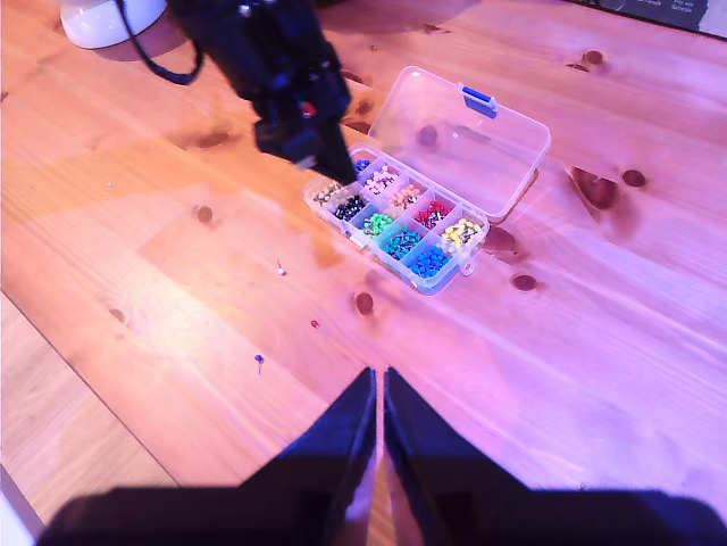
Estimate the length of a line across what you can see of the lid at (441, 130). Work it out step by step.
Real size ≈ 12.3 cm
Edges: (386, 101), (530, 179)
Size in pixels = √((530 − 386)² + (179 − 101)²) = 164 px
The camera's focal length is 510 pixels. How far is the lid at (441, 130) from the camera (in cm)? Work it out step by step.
Depth = focal length × real size / size in pixels = 510 × 12.3 / 164 = 38.2 cm
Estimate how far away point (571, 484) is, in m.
0.258
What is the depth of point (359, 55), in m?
0.475
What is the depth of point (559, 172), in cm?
36.1
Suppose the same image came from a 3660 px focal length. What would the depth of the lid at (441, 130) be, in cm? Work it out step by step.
Depth = focal length × real size / size in pixels = 3660 × 12.3 / 164 = 274.5 cm
